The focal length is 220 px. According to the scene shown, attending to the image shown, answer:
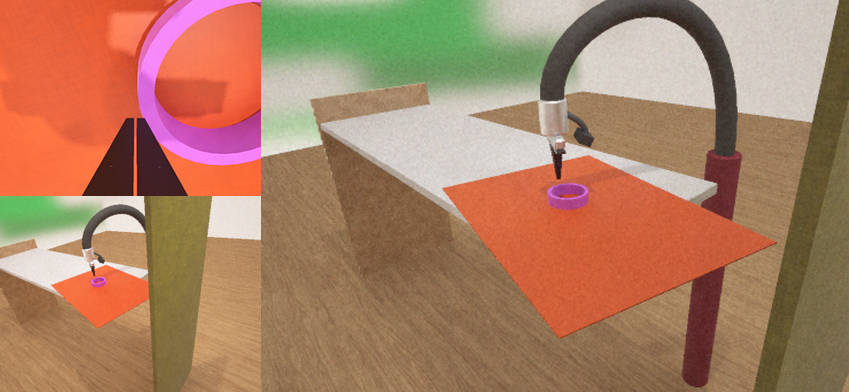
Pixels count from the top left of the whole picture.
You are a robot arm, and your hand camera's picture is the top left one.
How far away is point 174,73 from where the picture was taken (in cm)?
12.5

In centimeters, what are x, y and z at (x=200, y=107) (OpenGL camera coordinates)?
(4.3, -0.6, -13.4)

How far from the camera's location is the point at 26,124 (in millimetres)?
143

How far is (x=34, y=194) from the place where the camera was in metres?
0.173

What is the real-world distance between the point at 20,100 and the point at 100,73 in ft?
0.178

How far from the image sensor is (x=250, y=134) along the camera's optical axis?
127mm

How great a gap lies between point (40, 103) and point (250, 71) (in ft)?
0.410

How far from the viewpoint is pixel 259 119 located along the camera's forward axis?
0.131 m

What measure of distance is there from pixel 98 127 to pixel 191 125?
60 mm

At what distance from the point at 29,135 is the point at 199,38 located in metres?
0.123

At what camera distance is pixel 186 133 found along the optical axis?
13.0 cm

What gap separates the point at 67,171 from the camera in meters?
0.161

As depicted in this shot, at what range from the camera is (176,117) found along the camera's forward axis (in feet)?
0.453

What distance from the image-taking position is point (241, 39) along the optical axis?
116 mm

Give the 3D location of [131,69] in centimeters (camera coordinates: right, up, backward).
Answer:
(0.1, 1.6, -12.5)

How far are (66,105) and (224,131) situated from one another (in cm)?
9.9

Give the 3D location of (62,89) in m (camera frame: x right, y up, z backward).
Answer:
(-0.041, 0.005, -0.131)
